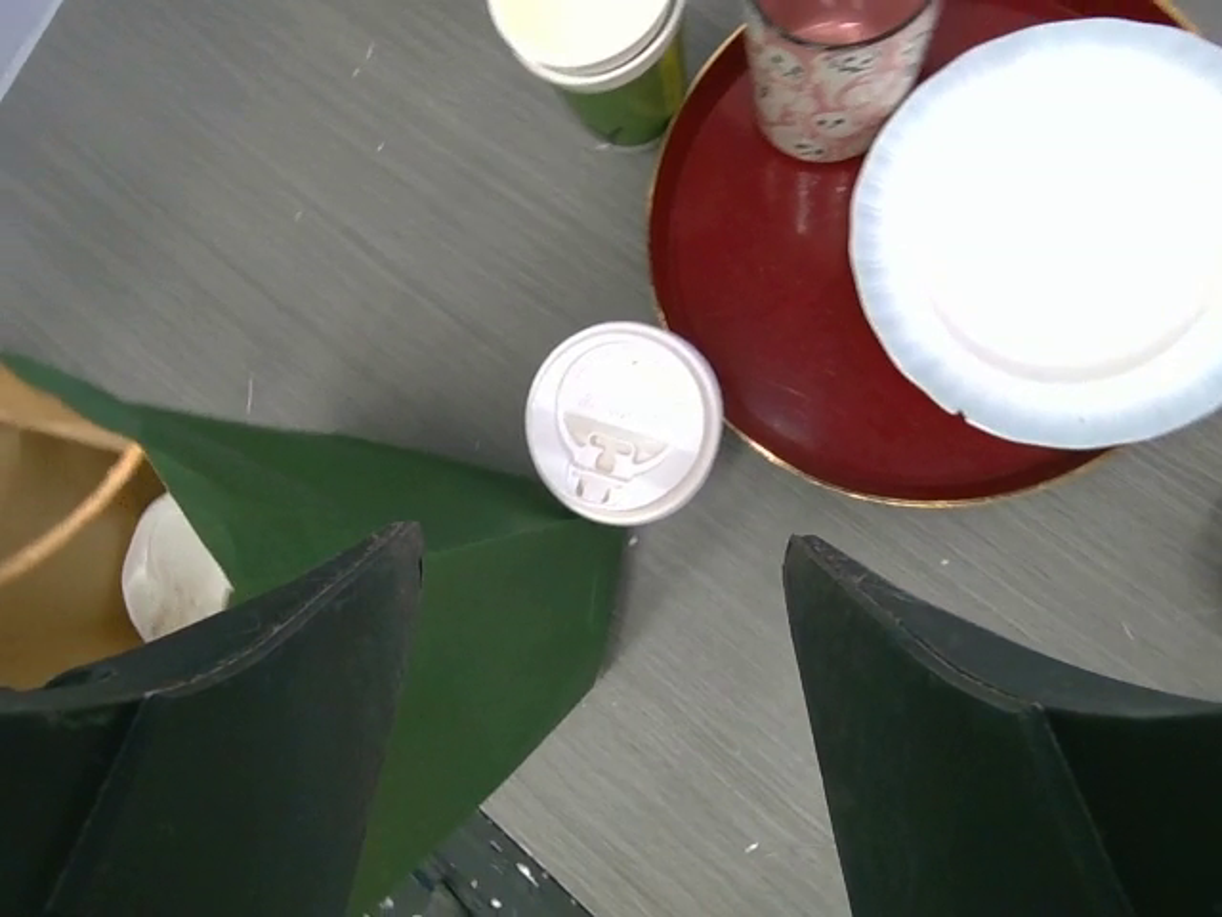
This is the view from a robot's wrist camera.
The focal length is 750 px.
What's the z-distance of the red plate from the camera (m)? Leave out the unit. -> 0.432
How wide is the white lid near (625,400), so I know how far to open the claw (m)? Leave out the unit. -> 0.087
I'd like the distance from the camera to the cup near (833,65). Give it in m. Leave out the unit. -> 0.321
